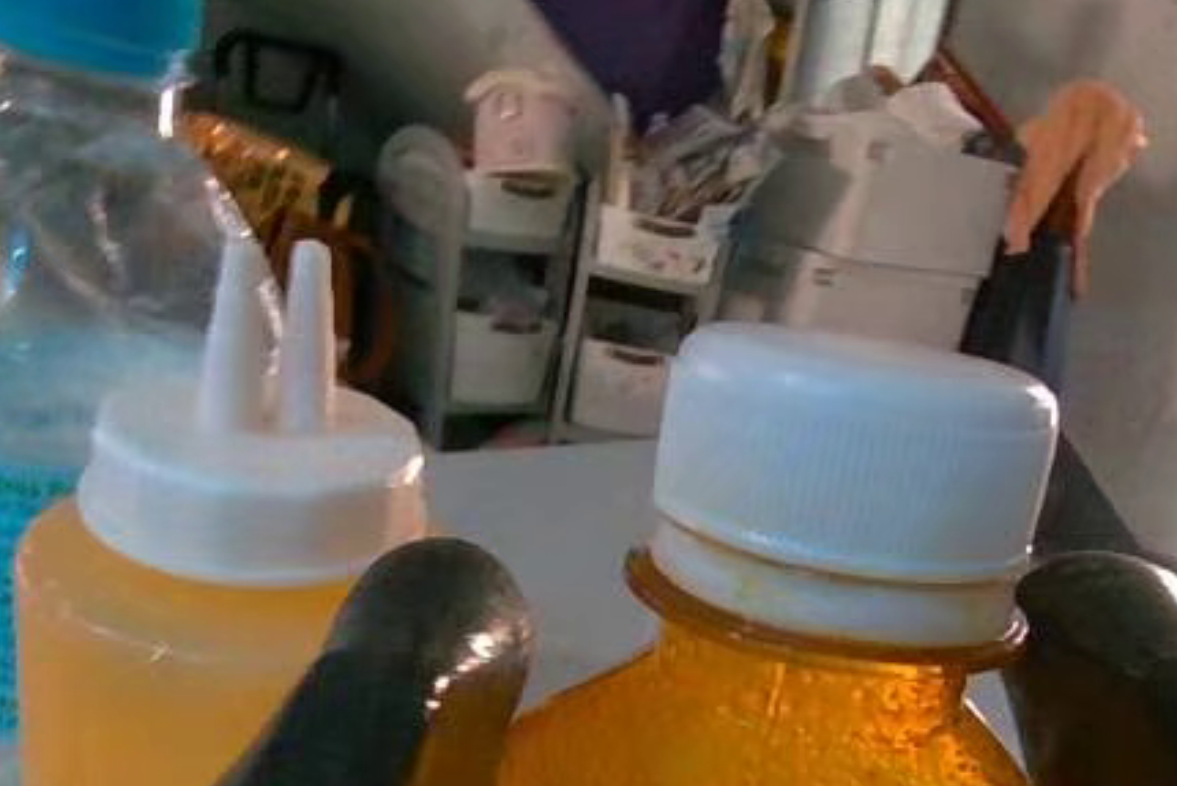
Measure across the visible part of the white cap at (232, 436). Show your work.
True size ≈ 3.6 cm
Edge pixels: (82, 510), (335, 386)
Size in the image = √((335 - 82)² + (510 - 386)²) = 282 px
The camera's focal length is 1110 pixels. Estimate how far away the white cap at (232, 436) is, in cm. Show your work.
Depth = focal length · true size / size in the image = 1110 · 3.6 / 282 = 14.2 cm
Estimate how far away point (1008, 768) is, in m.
0.087
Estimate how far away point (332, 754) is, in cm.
6.5
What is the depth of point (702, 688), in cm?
8.1
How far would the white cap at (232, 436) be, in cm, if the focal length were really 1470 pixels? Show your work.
Depth = focal length · true size / size in the image = 1470 · 3.6 / 282 = 18.8 cm
